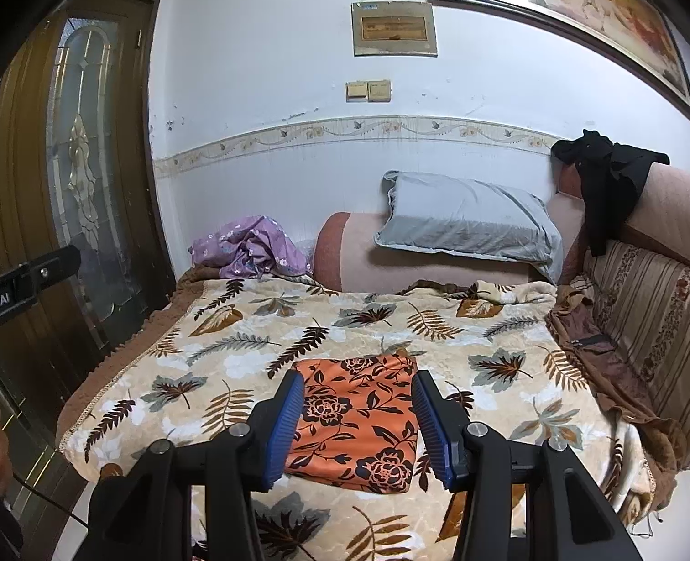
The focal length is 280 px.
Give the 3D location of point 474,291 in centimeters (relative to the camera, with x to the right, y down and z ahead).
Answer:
(38.9, 3.0, 78.0)

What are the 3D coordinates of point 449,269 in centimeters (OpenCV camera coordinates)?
(32.1, -3.8, 81.9)

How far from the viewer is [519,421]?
390 mm

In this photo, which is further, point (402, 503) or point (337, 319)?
point (337, 319)

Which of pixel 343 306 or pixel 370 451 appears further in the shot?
pixel 343 306

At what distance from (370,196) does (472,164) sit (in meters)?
0.433

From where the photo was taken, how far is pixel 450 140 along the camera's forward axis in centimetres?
93.5

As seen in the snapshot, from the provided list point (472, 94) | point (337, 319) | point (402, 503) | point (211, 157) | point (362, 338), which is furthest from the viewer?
point (211, 157)

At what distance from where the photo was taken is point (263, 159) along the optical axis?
3.530 feet

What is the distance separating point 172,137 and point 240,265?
862mm

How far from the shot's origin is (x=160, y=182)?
111.4 centimetres

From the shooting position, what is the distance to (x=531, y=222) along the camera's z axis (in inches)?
28.13

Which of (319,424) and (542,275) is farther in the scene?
(542,275)

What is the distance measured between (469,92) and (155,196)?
1462 millimetres

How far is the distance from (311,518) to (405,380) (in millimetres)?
288

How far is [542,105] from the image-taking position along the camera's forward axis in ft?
2.564

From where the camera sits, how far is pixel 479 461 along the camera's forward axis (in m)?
0.061

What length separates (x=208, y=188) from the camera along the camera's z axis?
3.806 feet

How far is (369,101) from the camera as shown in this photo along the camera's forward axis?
928mm

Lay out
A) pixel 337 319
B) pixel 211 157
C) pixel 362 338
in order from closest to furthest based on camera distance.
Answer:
pixel 362 338, pixel 337 319, pixel 211 157

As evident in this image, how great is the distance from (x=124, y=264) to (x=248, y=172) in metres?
0.698

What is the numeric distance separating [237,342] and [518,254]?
0.840 meters

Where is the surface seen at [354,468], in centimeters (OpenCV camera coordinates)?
(1.0, 23.9, 29.9)
